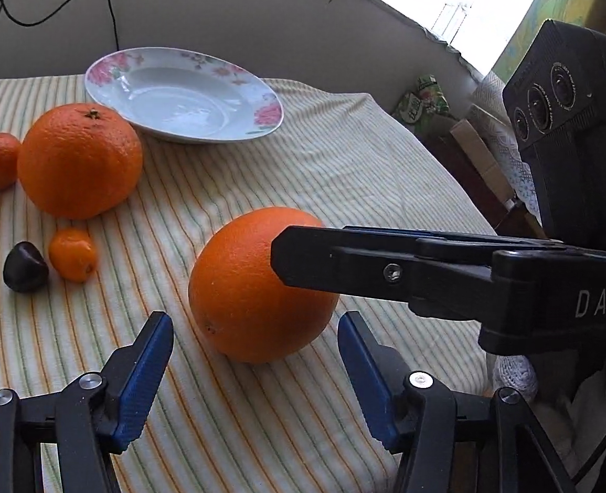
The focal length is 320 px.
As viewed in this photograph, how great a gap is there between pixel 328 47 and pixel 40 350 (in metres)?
0.71

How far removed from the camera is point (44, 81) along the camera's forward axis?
0.687 ft

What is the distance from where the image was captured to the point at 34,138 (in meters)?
0.11

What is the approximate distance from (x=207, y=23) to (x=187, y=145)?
365 mm

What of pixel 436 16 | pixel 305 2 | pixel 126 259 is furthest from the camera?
pixel 436 16

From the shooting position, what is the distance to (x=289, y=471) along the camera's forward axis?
0.399ft

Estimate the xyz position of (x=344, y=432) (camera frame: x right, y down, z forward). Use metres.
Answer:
(0.024, 0.095, 0.146)

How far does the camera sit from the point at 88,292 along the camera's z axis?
131mm

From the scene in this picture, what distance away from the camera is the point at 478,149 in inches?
30.15

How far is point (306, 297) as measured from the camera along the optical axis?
0.12 m

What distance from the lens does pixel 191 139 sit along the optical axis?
0.634 ft

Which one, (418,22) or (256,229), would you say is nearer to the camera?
(256,229)

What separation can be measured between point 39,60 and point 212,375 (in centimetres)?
53.1

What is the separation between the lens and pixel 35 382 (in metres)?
0.09

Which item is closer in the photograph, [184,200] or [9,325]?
[9,325]

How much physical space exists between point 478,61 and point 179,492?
8.008 ft

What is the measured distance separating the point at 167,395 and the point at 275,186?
17.5 centimetres

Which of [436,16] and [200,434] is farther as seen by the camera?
[436,16]

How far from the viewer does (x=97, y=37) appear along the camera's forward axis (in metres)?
0.35

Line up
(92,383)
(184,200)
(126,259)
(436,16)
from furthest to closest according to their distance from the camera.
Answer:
1. (436,16)
2. (184,200)
3. (126,259)
4. (92,383)

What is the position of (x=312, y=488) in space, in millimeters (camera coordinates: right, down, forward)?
(9, 112, 120)

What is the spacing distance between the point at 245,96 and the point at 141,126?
14.3 cm

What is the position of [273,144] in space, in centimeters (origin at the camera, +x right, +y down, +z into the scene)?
(-2.6, -9.4, 28.9)
